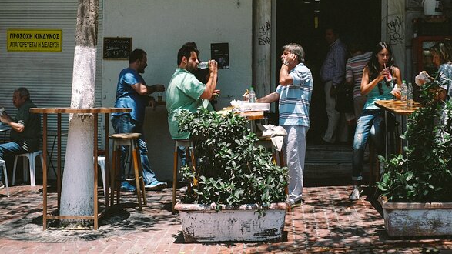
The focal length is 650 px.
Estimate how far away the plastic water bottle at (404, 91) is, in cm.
761.3
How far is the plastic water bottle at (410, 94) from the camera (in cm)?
735.2
